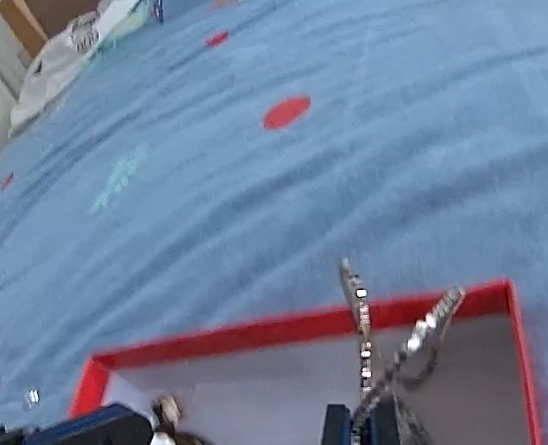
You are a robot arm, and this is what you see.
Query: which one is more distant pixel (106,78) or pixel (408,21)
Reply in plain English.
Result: Pixel (106,78), I'd say.
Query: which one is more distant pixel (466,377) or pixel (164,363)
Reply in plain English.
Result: Pixel (164,363), I'd say.
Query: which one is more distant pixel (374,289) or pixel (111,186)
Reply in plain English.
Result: Pixel (111,186), I'd say.
